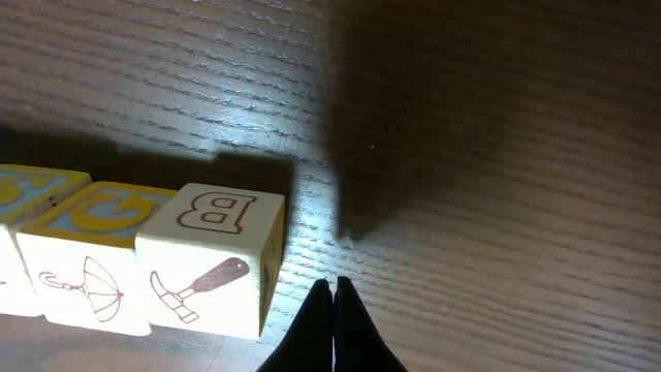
What is the distance between the camera and pixel 159,176 (centimeters)? Format: JSON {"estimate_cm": 10.3}
I'd like the distance from the camera to pixel 434,280. Report lengths in centimeters. Format: JSON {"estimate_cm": 11.2}
Need the closer of pixel 117,247 and pixel 488,202 to the camera. Format: JSON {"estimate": "pixel 117,247"}
distance from camera to pixel 549,188 (centimeters)? Format: JSON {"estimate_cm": 9.4}
What distance separates pixel 434,280 from pixel 117,247 (centimeters)? Format: JSON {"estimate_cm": 9.3}
